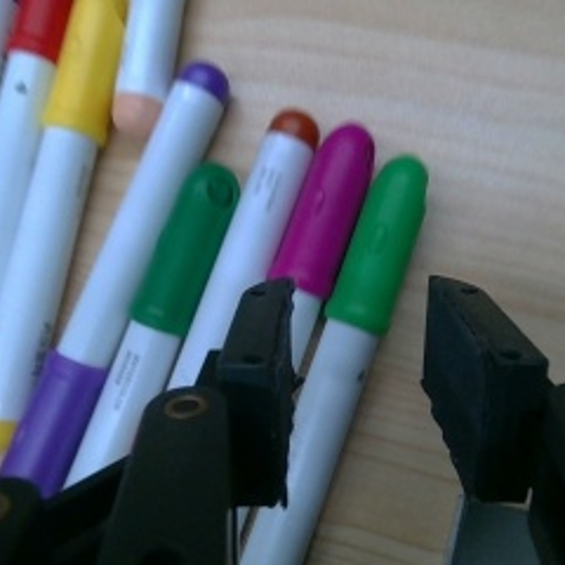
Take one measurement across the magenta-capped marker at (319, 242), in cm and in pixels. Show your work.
True span ≈ 1.6 cm
Endpoints: (286, 230), (344, 252)
Span in the image = √((344 - 286)² + (252 - 230)²) = 62 px
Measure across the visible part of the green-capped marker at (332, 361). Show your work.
True span ≈ 1.4 cm
Endpoints: (313, 355), (367, 373)
Span in the image = √((367 - 313)² + (373 - 355)²) = 57 px
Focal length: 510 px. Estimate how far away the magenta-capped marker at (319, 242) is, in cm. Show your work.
Depth = focal length · true span / span in the image = 510 · 1.6 / 62 = 13.2 cm
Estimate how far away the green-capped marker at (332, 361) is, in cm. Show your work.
Depth = focal length · true span / span in the image = 510 · 1.4 / 57 = 12.5 cm
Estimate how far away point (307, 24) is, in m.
0.156
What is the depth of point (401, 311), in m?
0.143
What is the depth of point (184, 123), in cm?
14.2
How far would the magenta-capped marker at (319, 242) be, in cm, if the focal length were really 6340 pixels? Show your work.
Depth = focal length · true span / span in the image = 6340 · 1.6 / 62 = 163.6 cm
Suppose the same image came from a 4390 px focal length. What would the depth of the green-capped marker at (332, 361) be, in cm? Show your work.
Depth = focal length · true span / span in the image = 4390 · 1.4 / 57 = 107.8 cm
